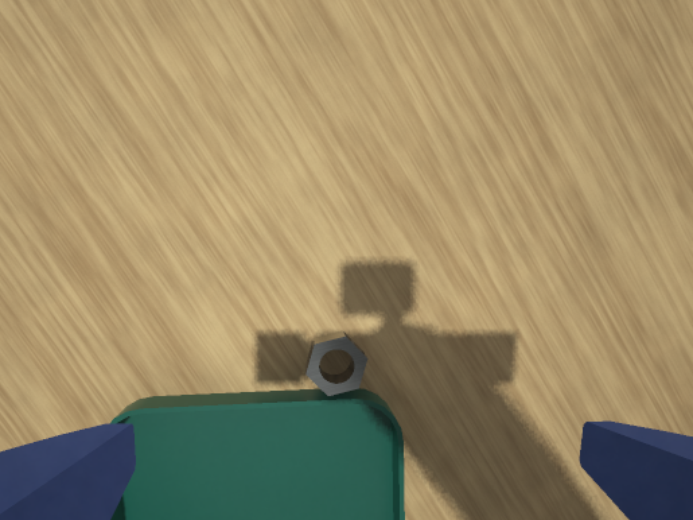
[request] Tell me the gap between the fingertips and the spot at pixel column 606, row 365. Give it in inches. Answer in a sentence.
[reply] The distance separating the spot at pixel column 606, row 365 from the fingertips is 12.0 inches.
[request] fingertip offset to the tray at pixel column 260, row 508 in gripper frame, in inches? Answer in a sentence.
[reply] In the tool frame, the tray is offset from the fingertips by 1.6 inches left, 6.3 inches down and 7.9 inches forward.
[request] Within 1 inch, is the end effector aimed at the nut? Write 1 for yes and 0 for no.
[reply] 0
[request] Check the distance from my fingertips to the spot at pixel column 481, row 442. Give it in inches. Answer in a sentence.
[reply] The distance separating the spot at pixel column 481, row 442 from the fingertips is 10.4 inches.
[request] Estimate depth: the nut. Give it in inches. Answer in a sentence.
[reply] Relative to the camera, the nut sits at a depth of 11.8 inches.
